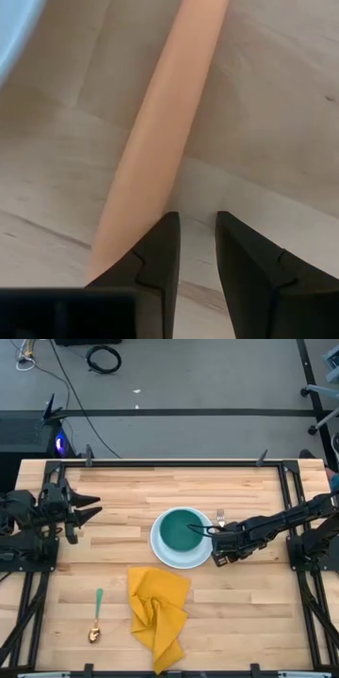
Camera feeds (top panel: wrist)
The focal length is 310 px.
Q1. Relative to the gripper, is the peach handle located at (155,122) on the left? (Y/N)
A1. Y

